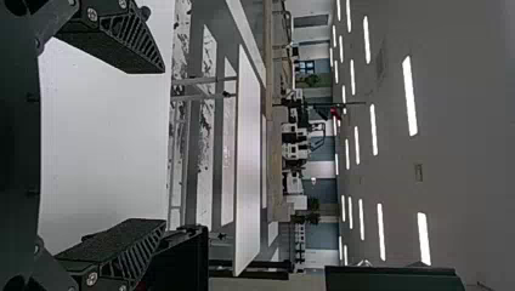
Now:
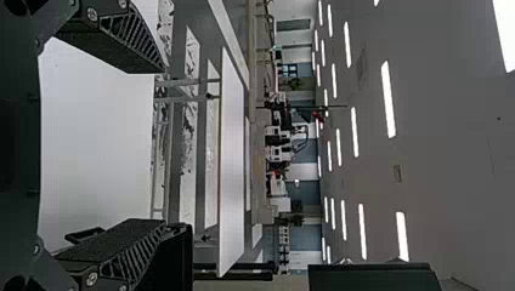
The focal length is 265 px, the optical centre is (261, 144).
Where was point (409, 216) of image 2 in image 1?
[432, 217]
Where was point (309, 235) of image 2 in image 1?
[325, 234]
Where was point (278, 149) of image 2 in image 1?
[295, 147]
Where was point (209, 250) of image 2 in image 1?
[225, 248]
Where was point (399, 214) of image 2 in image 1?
[420, 214]
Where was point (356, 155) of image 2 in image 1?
[375, 153]
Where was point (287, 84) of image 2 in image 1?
[304, 81]
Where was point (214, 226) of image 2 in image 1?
[230, 223]
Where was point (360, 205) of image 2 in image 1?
[378, 205]
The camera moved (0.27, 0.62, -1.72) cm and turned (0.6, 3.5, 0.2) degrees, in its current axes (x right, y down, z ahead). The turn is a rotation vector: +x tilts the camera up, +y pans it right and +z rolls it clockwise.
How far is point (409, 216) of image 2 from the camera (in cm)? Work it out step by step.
Match in image 1: (432, 217)
Lens distortion: small
With the camera's turn undone = (432, 217) rotated by (-0.6, -3.5, -0.2) degrees = (411, 217)
Disparity in x = 411 - 409 = 2 px, too small to triangulate
Estimated depth: about 365.0 cm
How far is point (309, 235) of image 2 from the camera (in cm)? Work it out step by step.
Match in image 1: (325, 234)
Lens distortion: small
With the camera's turn undone = (325, 234) rotated by (-0.6, -3.5, -0.2) degrees = (309, 236)
Disparity in y = 236 - 235 = 1 px, too small to triangulate
Estimated depth: about 1053.6 cm
